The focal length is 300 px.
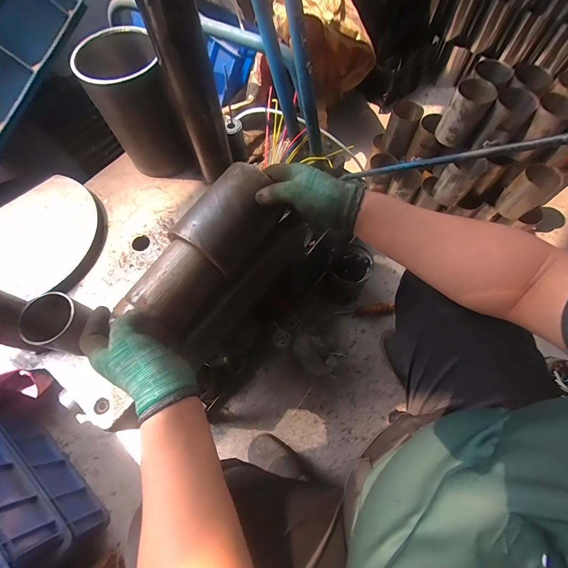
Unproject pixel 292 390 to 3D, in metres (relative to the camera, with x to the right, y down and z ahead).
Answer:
(0.024, 0.298, 0.847)

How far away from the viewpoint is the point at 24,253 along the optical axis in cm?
50.7

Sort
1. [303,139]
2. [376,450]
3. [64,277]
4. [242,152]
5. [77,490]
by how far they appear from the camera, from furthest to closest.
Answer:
[77,490] → [303,139] → [242,152] → [64,277] → [376,450]

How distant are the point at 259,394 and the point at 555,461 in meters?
0.705

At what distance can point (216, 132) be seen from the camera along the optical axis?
490 mm

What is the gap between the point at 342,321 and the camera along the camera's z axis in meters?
0.908

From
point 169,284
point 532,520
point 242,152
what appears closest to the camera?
point 532,520

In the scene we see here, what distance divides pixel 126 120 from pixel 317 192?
1.106 feet

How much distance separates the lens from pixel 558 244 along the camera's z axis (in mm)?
1029

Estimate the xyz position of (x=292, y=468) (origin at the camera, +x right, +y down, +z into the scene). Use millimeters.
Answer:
(20, 433, 710)

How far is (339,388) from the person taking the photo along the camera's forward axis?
0.836 meters

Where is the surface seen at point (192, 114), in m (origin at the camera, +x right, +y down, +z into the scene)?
(-0.136, -0.252, 0.449)

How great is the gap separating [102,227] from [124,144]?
5.91 inches

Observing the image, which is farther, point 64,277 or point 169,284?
point 64,277

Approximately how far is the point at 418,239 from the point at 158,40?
39.6 cm

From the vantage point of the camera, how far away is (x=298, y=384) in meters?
0.851

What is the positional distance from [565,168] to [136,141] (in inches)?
39.51

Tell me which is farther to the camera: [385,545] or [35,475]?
[35,475]

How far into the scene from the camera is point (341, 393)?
2.733 feet

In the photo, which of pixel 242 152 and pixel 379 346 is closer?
pixel 242 152

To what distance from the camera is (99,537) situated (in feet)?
2.252

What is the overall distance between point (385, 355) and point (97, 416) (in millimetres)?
702

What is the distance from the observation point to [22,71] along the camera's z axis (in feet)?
1.587
